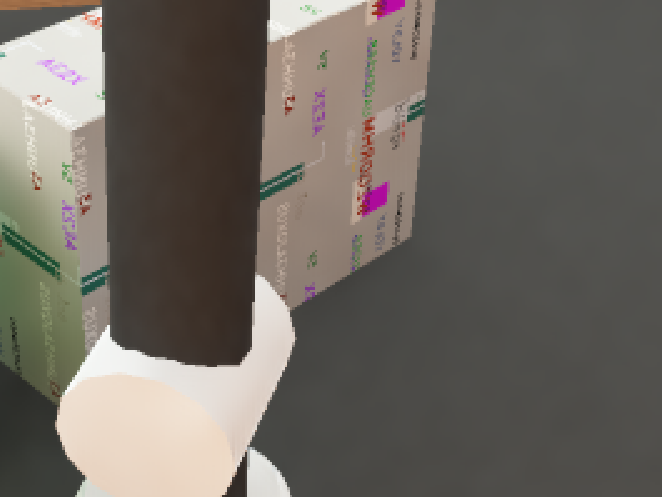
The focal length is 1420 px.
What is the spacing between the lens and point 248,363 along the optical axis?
48.5 centimetres

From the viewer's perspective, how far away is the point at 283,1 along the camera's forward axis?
611 millimetres

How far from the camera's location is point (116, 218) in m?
0.443

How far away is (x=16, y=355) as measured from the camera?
25.00 inches

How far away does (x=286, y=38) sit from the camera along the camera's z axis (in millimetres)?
588

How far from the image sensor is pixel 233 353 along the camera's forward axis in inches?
18.69

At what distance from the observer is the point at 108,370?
46.3 cm
